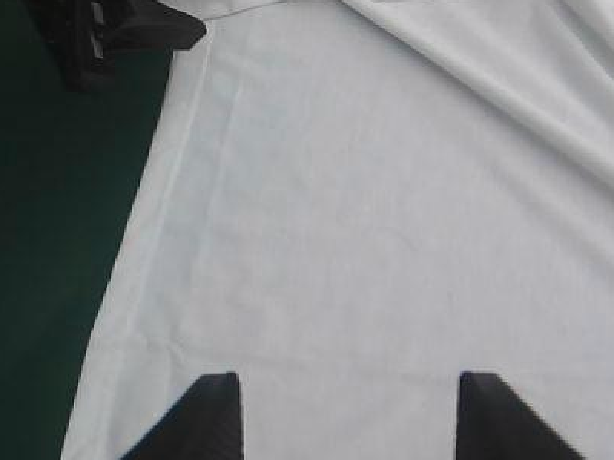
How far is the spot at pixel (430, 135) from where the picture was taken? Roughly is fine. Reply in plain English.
Approximately 17 inches.
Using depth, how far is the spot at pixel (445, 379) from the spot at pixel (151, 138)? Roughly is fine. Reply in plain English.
That's roughly 9 inches.
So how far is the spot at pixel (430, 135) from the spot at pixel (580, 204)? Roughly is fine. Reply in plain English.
Around 4 inches, point to point.
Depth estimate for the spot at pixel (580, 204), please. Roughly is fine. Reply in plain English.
Around 16 inches.
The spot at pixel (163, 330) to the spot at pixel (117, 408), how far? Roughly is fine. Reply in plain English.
It's about 2 inches.
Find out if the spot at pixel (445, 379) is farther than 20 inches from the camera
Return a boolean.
False
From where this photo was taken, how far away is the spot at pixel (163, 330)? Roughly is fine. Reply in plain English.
Roughly 17 inches from the viewpoint.
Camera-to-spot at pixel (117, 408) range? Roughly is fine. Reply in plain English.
17 inches, roughly.
